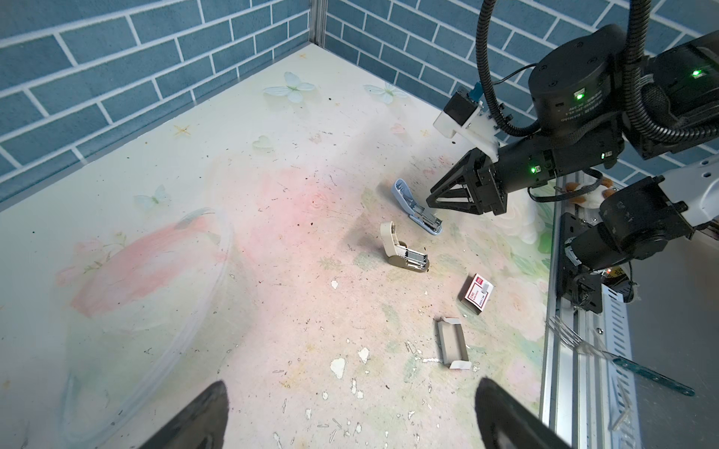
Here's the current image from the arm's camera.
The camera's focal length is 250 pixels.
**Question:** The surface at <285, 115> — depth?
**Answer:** 51.4 cm.

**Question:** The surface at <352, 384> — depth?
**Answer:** 29.6 cm.

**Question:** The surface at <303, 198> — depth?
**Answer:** 41.9 cm.

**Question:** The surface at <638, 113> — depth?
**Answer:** 21.0 cm.

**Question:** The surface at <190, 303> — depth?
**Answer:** 30.7 cm.

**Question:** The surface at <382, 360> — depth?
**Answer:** 31.6 cm.

